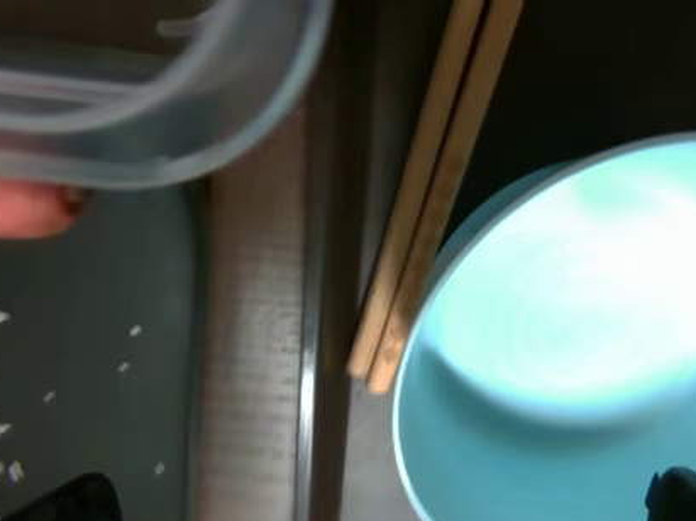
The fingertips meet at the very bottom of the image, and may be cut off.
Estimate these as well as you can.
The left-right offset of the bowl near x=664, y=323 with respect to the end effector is 8.7 cm right.
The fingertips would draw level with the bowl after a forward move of 7.8 cm.
